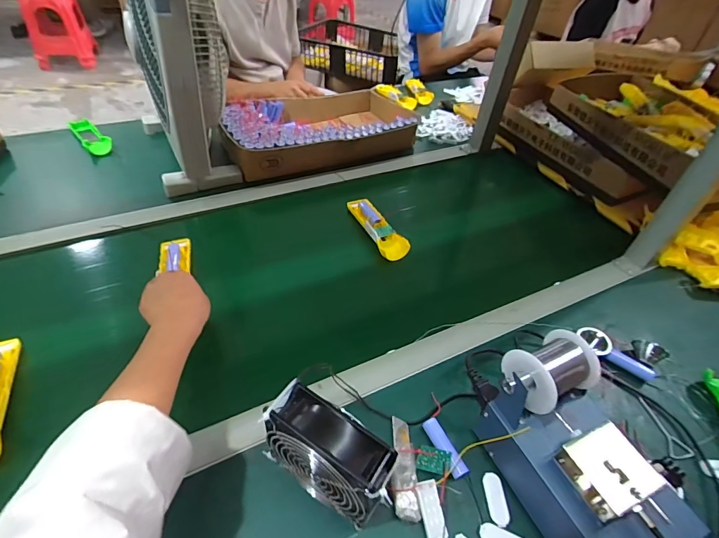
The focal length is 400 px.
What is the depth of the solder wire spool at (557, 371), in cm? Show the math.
Edge pixels: (506, 392), (588, 343)
Physical span ≈ 9.8 cm
Span in pixels = √((588 − 506)² + (392 − 343)²) = 96 px
Depth = focal length × physical span / span in pixels = 400 × 9.8 / 96 = 40.8 cm
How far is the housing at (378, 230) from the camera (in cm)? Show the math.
Edge pixels: (348, 201), (403, 257)
Physical span ≈ 14.3 cm
Span in pixels = √((403 − 348)² + (257 − 201)²) = 78 px
Depth = focal length × physical span / span in pixels = 400 × 14.3 / 78 = 73.3 cm
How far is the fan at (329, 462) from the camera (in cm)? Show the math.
Edge pixels: (267, 407), (386, 495)
Physical span ≈ 14.2 cm
Span in pixels = √((386 − 267)² + (495 − 407)²) = 148 px
Depth = focal length × physical span / span in pixels = 400 × 14.2 / 148 = 38.4 cm
